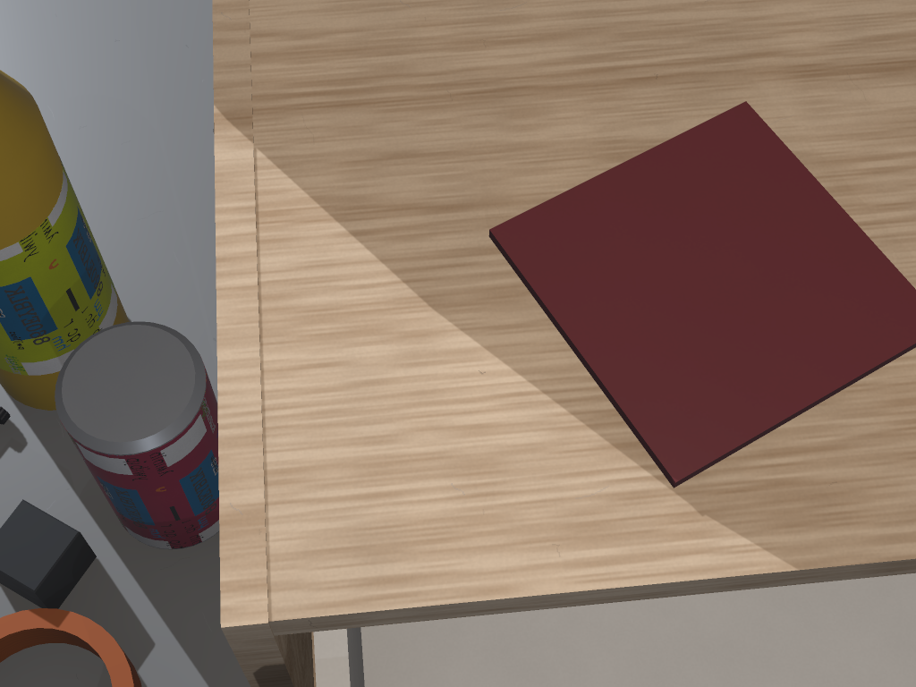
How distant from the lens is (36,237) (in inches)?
23.20

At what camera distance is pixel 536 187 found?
0.346 m

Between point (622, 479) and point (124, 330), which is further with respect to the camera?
point (124, 330)

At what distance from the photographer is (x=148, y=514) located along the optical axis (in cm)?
62.7

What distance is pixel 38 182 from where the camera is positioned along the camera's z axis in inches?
22.51

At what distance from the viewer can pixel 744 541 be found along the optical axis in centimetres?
29.8

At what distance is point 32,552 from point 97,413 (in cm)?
10.4

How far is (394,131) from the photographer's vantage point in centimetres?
35.5

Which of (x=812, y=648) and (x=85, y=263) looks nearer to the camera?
(x=812, y=648)

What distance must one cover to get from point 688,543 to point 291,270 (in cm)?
11.8

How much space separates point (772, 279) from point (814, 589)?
0.414ft

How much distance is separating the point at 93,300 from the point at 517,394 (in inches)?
15.53

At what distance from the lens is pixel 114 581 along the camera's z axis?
0.663m

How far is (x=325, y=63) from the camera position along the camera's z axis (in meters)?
0.367

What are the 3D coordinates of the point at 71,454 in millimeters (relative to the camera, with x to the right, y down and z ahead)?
(-203, 58, 697)

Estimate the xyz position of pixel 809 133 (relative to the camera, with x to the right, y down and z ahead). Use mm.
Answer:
(94, -56, 355)
